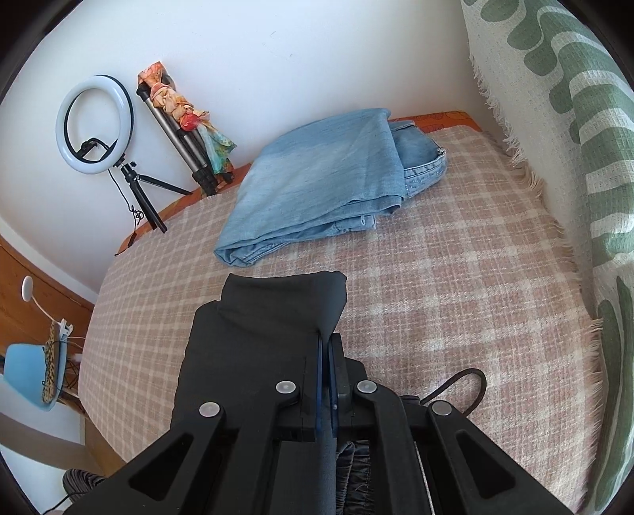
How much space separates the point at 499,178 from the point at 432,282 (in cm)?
17.8

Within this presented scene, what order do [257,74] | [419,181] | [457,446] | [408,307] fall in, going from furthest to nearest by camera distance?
[257,74], [419,181], [408,307], [457,446]

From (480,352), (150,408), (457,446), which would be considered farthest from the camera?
(150,408)

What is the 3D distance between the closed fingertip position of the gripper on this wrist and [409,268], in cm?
13.5

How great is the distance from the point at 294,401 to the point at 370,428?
0.085ft

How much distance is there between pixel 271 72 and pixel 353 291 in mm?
395

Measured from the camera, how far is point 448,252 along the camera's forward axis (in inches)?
8.46

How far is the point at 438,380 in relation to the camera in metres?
0.166

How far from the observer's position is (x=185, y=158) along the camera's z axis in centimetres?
38.4

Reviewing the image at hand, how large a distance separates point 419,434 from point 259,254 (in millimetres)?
275

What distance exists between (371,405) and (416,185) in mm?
241

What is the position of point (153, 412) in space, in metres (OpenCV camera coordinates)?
(-0.248, 0.206, 0.256)

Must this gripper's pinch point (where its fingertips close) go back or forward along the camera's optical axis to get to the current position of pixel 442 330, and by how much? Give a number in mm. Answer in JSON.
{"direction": "forward", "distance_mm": 55}

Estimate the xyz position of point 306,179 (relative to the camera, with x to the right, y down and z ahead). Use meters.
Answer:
(-0.018, -0.122, 0.295)

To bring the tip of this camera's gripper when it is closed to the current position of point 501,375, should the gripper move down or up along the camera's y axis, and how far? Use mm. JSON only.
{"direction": "down", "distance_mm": 45}

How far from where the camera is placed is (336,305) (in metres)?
0.143

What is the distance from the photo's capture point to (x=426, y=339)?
18.6cm

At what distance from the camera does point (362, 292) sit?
0.760 feet

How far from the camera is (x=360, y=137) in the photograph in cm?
27.5

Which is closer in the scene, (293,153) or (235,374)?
(235,374)

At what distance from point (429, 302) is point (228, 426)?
0.190 metres

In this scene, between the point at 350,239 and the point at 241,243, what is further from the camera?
the point at 241,243

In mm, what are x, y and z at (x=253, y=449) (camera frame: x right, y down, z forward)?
(-17, 44, 48)

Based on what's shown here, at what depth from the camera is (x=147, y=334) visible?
1.123 feet

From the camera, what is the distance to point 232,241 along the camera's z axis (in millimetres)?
293

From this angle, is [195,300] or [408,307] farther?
[195,300]

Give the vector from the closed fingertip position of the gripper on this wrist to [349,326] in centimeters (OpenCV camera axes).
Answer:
(2.6, 1.1, 9.1)
